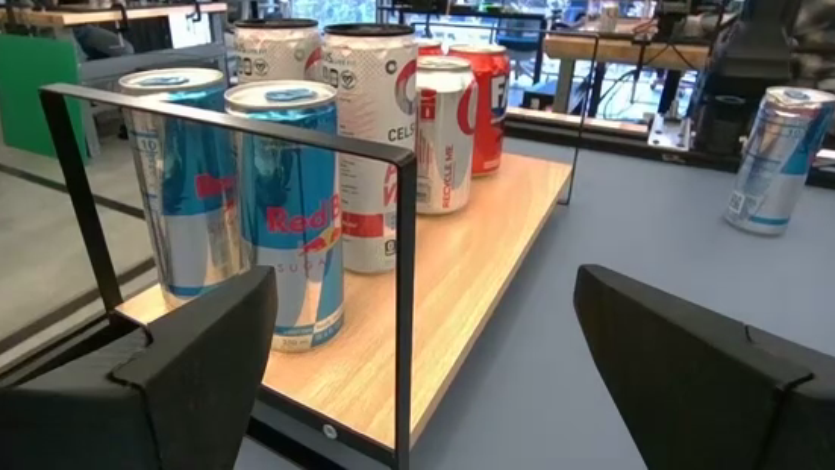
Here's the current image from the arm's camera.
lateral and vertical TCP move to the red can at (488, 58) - 84 millimeters right; 28 millimeters up
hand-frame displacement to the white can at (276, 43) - 74 millimeters left; 45 millimeters up; 216 millimeters forward
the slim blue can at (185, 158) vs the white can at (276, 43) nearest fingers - the slim blue can
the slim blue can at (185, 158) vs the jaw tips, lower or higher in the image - higher
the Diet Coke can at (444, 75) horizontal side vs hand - right
